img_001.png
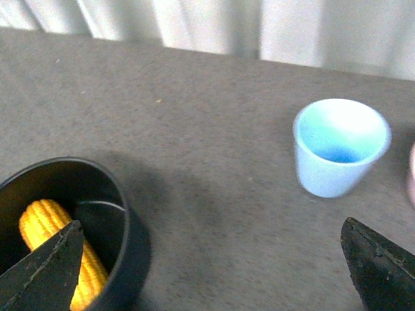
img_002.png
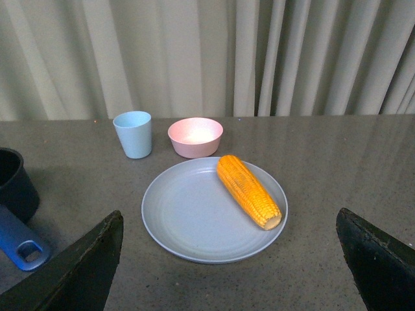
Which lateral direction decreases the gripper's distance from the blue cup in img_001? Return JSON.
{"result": "right"}
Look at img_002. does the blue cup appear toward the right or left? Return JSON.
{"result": "left"}
